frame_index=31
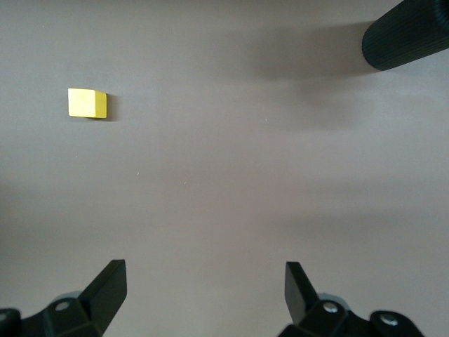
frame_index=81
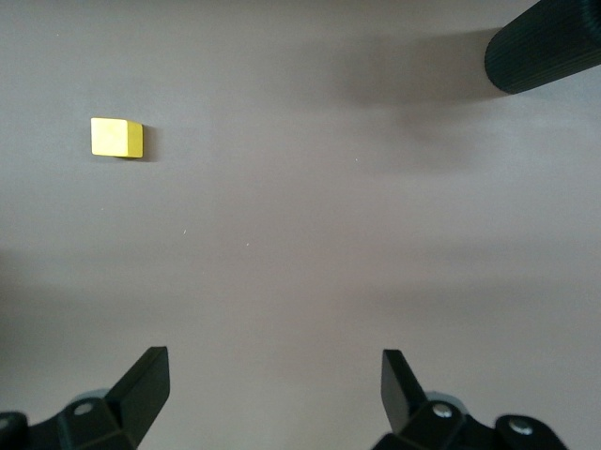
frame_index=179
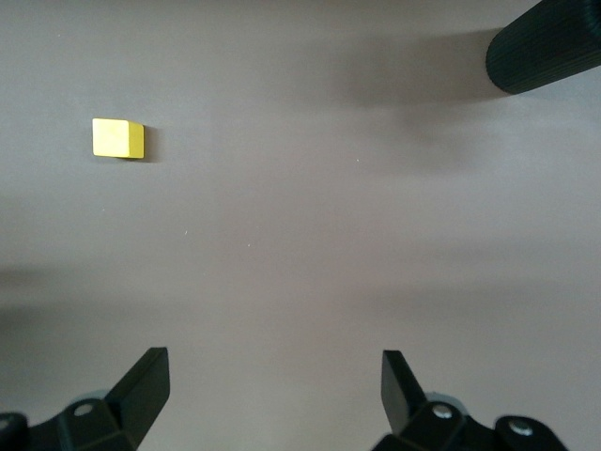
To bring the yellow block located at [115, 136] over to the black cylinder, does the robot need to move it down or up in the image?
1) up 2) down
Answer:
1)
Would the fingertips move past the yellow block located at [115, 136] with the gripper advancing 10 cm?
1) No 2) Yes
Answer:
1)
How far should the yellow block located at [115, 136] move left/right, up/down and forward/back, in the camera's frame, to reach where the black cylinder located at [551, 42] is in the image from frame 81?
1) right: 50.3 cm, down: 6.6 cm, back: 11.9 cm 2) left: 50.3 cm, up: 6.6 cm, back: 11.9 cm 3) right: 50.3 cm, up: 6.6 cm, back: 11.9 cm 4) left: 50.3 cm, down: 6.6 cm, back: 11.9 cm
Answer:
3)
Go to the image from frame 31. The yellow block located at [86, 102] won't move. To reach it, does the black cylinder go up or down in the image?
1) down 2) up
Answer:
1)
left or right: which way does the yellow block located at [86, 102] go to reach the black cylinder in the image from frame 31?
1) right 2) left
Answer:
1)
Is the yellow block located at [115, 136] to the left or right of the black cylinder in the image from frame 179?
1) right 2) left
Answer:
2)
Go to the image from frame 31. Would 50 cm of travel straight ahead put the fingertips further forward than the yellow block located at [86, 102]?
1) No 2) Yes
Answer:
2)
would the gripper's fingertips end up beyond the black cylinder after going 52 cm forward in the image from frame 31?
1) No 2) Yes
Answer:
2)
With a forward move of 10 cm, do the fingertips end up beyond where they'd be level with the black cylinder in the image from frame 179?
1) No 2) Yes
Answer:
1)
